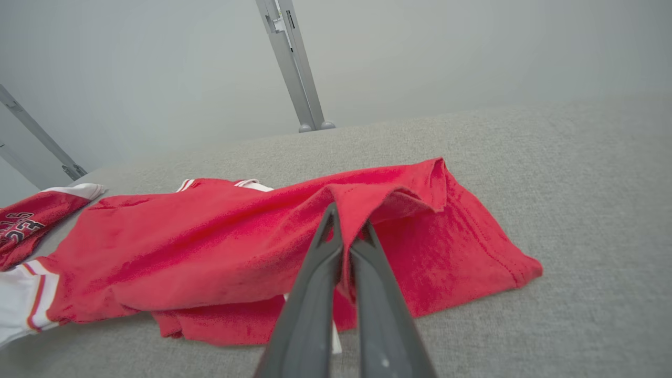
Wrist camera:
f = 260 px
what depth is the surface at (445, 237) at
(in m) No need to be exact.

Maybe 0.18 m.

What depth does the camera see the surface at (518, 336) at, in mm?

136 mm.

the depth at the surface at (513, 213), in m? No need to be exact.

0.19 m from the camera.

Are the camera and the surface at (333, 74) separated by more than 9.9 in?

Yes

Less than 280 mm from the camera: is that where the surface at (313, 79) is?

No

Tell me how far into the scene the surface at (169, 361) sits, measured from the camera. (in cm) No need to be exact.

Approximately 17 cm.

